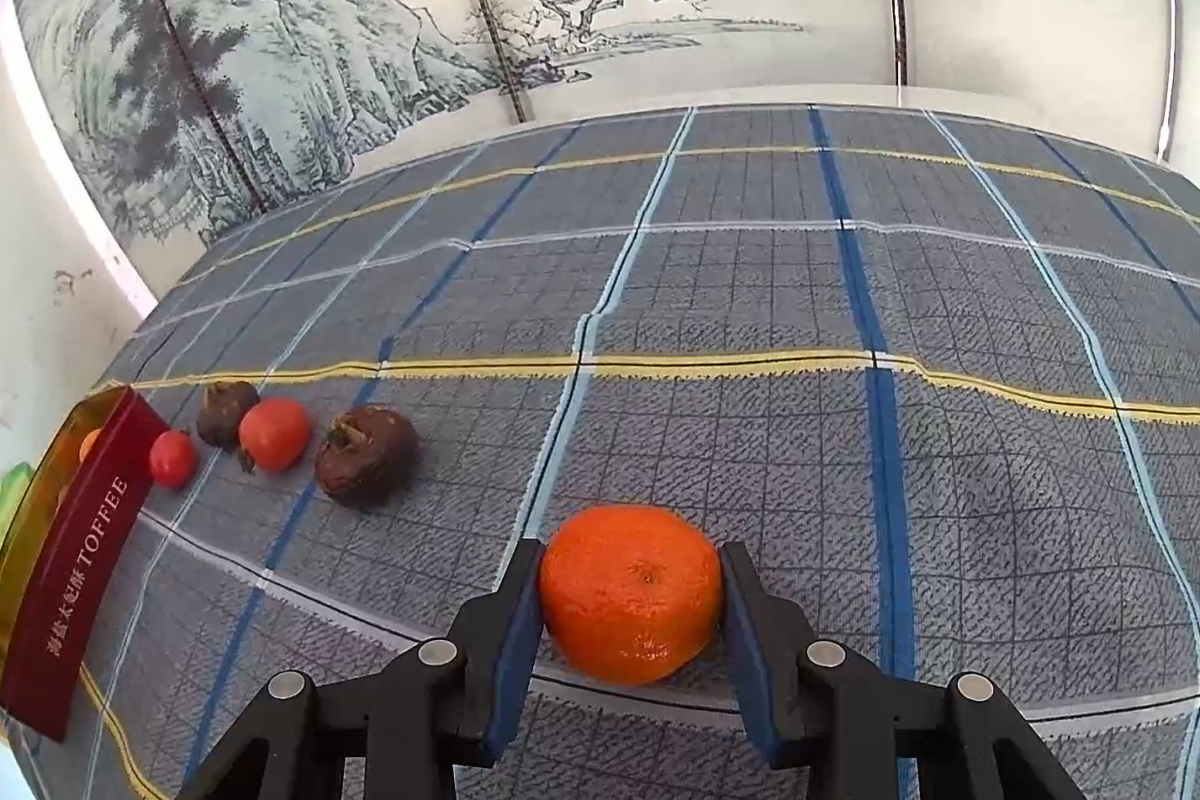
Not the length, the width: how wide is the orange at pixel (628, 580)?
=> ~0.038 meters.
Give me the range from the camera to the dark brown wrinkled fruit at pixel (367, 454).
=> ~0.158 meters.
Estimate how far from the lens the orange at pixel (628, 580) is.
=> ~0.099 meters.
